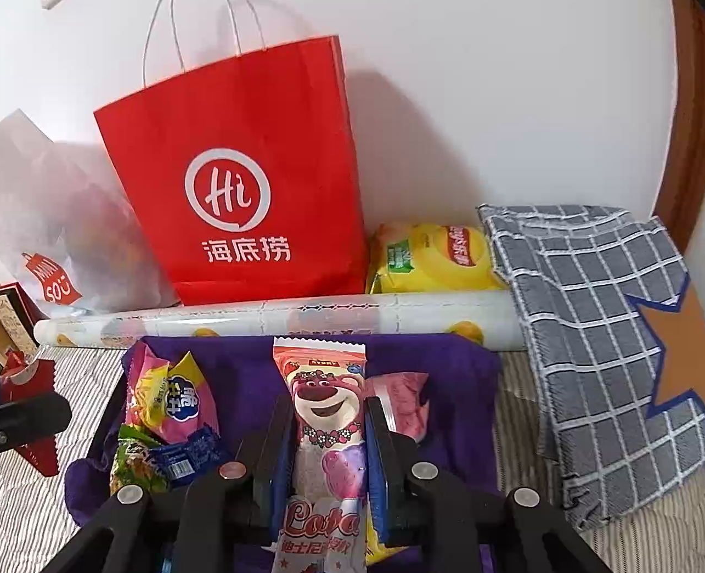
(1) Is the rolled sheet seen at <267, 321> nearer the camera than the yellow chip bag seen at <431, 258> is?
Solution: yes
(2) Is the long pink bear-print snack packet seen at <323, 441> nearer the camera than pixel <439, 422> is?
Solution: yes
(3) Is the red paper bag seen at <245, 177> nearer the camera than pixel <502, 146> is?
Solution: yes
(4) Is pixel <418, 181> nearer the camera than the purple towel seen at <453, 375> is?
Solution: no
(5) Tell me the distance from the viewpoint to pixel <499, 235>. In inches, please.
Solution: ~11.2 in
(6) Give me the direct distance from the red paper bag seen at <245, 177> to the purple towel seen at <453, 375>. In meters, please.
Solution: ~0.239 m
